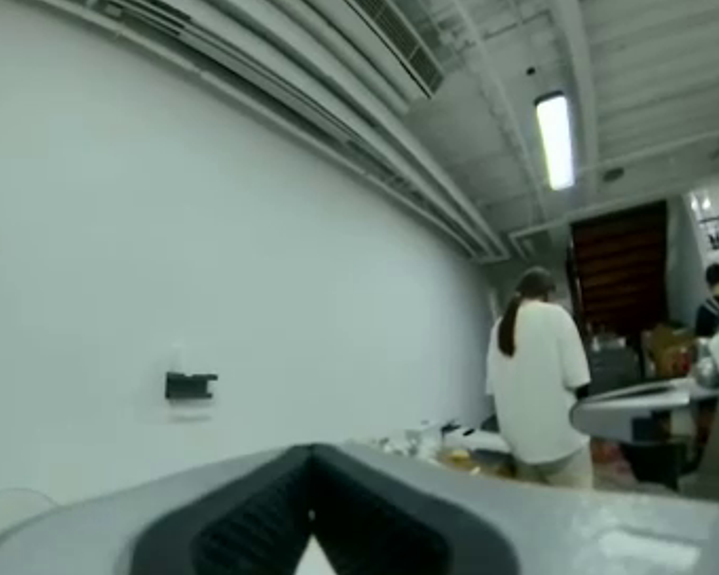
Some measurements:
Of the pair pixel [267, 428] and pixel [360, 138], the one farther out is pixel [360, 138].
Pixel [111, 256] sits 3 ft from the camera.
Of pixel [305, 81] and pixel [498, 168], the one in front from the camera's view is pixel [305, 81].
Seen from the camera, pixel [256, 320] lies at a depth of 5 ft.
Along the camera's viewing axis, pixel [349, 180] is 8 ft out.
